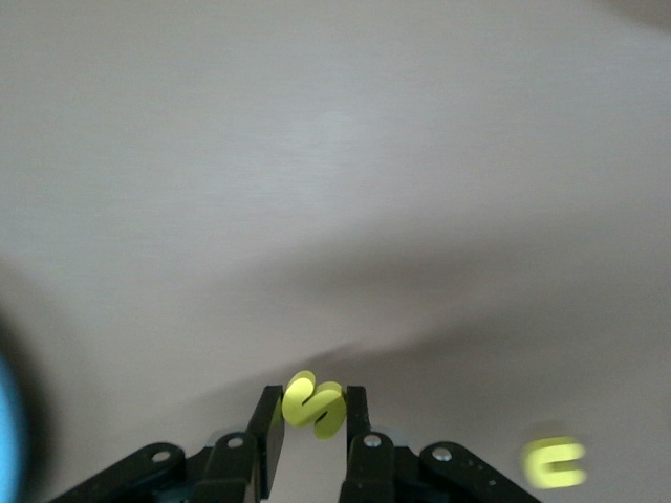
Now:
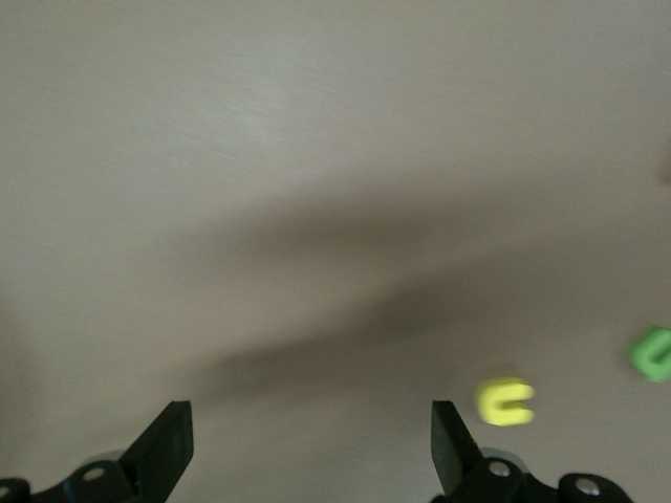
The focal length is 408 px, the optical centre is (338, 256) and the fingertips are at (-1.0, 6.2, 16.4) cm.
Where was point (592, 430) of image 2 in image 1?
[653, 498]
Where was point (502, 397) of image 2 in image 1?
[551, 458]
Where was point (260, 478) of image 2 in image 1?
out of view
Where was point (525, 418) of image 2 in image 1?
[576, 480]
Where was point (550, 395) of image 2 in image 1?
[602, 455]
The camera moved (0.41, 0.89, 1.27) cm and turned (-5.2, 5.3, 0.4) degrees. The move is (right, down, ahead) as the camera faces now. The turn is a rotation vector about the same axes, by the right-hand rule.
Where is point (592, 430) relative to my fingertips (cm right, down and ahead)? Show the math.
Match in image 1: (653, 498)
Lens distortion: small
With the camera's turn undone = (653, 498) rotated by (5.2, -5.3, -0.4) degrees = (586, 436)
Disparity in x = 586 − 592 = -6 px, too small to triangulate
Estimated depth ≈ 22.6 cm
Right of the camera ≈ 14.3 cm
Down from the camera ≈ 9.8 cm
Offset = (right, down, depth) − fingertips = (14.3, 9.8, 22.6) − (-1.0, 6.2, 16.4) = (15.3, 3.6, 6.2) cm
Is that point where the fingertips would close? no
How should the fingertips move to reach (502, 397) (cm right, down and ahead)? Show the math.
Match in image 1: (551, 458)
Lens distortion: small
With the camera's turn undone = (551, 458) rotated by (5.2, -5.3, -0.4) degrees = (499, 405)
Disparity in y = 405 − 397 = 8 px, too small to triangulate
Estimated depth ≈ 21.2 cm
Right of the camera = (x − centre x) × depth / focal length = (502 − 338) × 21.2 / 408 = 8.5 cm
Down from the camera = (y − centre y) × depth / focal length = (397 − 256) × 21.2 / 408 = 7.3 cm
Offset = (right, down, depth) − fingertips = (8.5, 7.3, 21.2) − (-1.0, 6.2, 16.4) = (9.5, 1.1, 4.8) cm
Is that point where the fingertips would close? no
